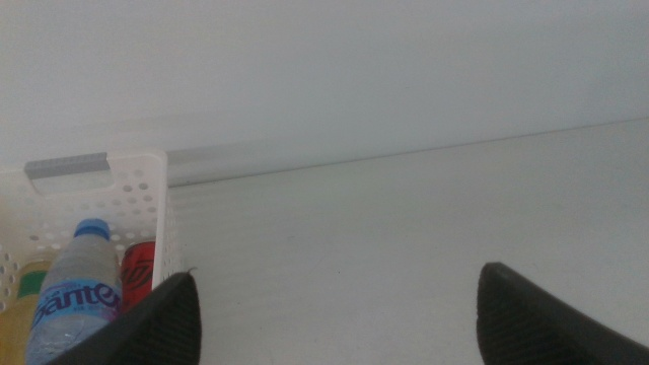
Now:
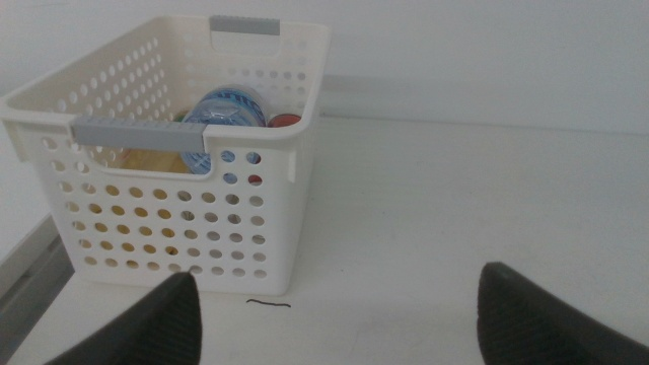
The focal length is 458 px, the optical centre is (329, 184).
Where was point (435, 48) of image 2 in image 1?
[283, 109]
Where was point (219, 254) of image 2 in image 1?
out of view
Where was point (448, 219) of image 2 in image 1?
[320, 314]
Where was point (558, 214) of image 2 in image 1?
[413, 278]
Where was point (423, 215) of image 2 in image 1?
[297, 315]
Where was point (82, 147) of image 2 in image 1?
out of view
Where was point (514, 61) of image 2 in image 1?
[361, 106]
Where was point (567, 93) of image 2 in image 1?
[415, 121]
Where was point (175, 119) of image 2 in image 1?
[22, 267]
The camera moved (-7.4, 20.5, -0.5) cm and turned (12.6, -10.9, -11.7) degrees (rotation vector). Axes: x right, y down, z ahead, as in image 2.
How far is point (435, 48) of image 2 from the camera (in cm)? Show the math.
Match in image 1: (283, 109)
Lens distortion: small
Without the rotation = (283, 109) rotated by (-12.6, 10.9, 11.7) degrees = (376, 211)
Shift in y = 211 - 48 = 163 px
Pixels from centre = 211 - 184 = 27 px
Depth = (focal length × move down - pixels from centre × move ahead) / shift = (458 × 20.5 - 27 × (-0.5)) / 163 = (9389 - (-13.5)) / 163 = 9402.5 / 163 = 57.7 cm
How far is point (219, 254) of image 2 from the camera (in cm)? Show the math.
Match in image 1: out of view, so can't triangulate
Estimated depth ≈ 31.6 cm
